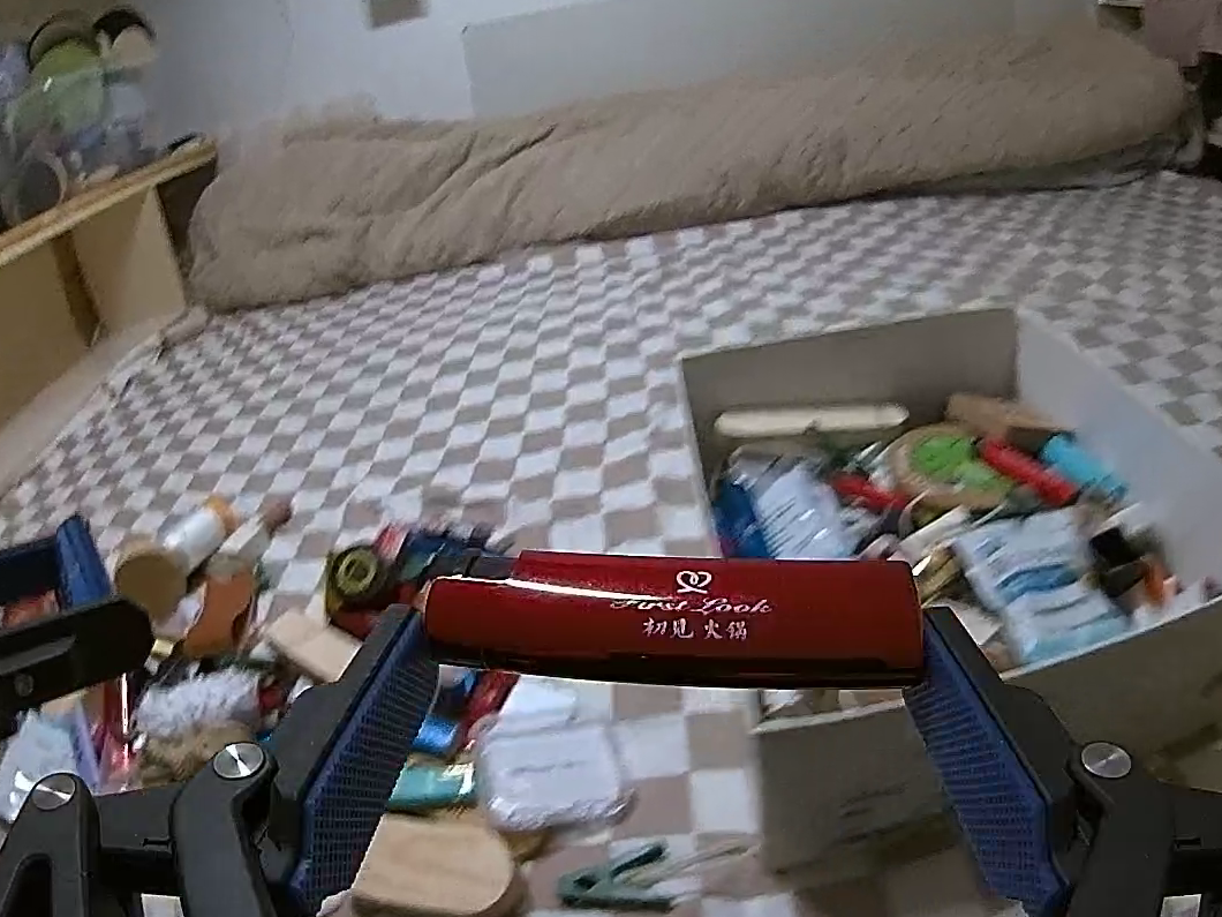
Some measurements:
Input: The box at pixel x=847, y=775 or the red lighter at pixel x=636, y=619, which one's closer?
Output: The red lighter.
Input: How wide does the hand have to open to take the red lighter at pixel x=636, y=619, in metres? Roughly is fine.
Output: 0.02 meters.
